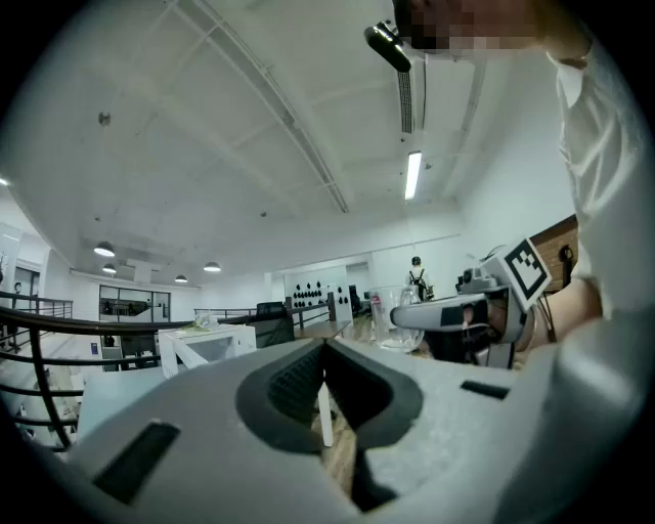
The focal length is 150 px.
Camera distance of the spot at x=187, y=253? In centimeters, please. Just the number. 467.6
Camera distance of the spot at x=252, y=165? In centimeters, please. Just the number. 241.4
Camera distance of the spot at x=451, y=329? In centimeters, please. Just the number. 11.6
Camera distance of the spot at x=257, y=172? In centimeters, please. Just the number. 257.6
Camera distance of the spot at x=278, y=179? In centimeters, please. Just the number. 290.5
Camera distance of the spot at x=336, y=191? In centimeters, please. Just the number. 319.3
